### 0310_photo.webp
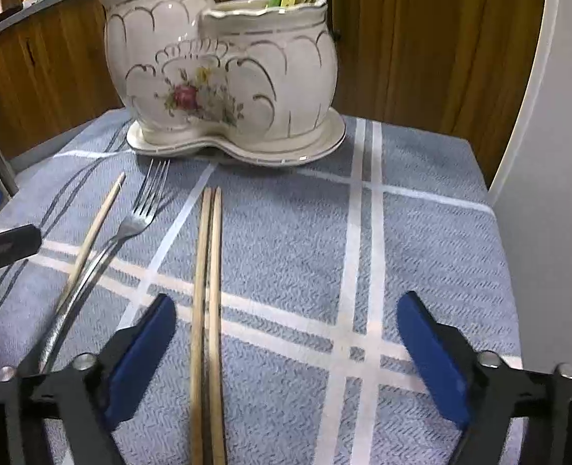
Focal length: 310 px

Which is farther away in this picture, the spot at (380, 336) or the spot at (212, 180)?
spot at (212, 180)

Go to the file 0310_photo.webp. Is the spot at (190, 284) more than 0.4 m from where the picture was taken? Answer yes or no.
no

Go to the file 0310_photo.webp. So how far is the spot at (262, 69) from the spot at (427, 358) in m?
0.159

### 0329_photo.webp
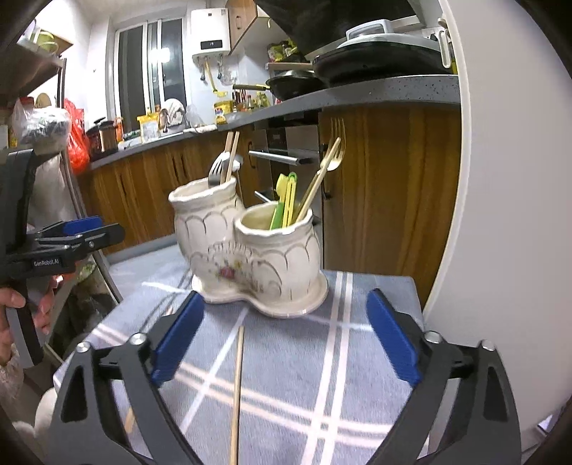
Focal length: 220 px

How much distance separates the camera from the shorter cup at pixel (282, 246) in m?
0.200

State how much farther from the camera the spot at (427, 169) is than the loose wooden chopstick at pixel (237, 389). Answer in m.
0.127

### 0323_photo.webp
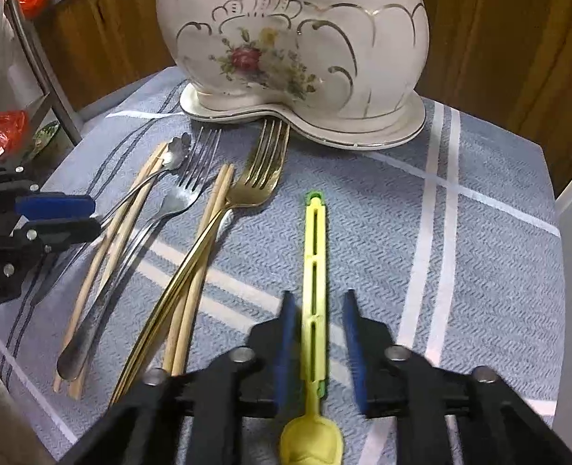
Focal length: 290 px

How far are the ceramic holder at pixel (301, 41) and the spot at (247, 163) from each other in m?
0.087

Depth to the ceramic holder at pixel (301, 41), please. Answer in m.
0.114

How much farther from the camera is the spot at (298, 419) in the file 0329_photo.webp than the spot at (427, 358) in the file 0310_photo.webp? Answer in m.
0.056

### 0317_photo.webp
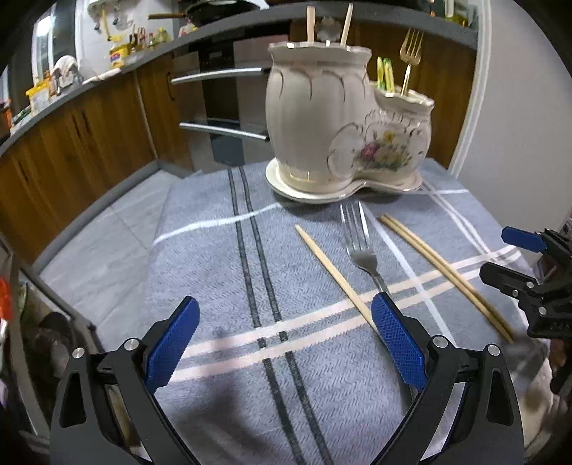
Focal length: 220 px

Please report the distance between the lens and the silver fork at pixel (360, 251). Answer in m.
0.180

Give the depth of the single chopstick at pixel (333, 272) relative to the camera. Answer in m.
0.163

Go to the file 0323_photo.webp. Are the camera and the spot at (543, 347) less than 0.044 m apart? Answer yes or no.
no

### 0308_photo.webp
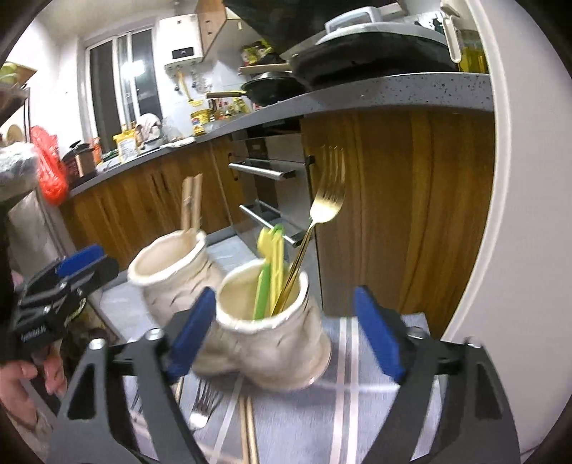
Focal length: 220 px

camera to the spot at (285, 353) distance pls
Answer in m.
0.151

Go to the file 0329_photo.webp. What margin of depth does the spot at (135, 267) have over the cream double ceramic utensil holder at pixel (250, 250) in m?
1.113

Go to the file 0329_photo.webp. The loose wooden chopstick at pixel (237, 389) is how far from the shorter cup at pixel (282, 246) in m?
0.148

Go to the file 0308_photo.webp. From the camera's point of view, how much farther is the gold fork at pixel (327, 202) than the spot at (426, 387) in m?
0.123

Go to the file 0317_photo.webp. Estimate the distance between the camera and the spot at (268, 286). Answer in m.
0.158

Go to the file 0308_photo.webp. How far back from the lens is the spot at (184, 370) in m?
0.069

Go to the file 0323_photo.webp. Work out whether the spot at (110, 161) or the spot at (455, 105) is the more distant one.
spot at (455, 105)

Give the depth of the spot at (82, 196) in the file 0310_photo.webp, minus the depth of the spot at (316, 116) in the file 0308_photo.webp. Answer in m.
-0.193

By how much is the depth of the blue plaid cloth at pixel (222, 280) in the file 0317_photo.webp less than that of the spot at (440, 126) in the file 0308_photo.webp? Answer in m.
0.045

